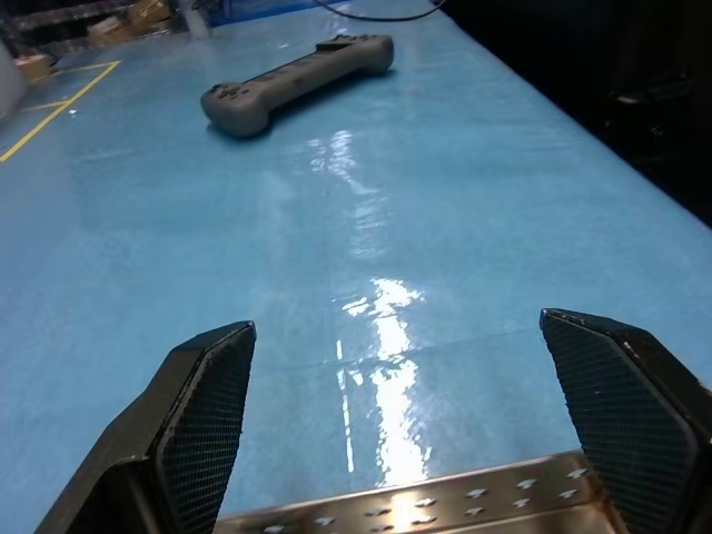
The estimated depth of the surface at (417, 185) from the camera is 12.5 inches.
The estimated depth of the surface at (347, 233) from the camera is 11.3 inches.
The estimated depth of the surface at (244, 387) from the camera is 3.8 inches.
